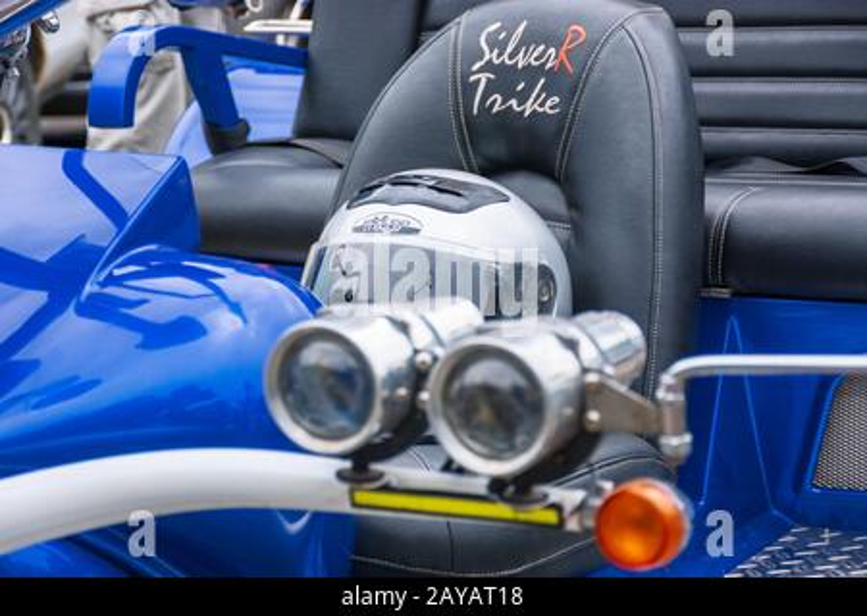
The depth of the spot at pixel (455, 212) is 2.432 m.
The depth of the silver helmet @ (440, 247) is 2.397 m.
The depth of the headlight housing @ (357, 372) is 1.719 m.
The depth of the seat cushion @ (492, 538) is 2.218 m.
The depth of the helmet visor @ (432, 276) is 2.397 m.
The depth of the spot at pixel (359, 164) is 2.809 m.
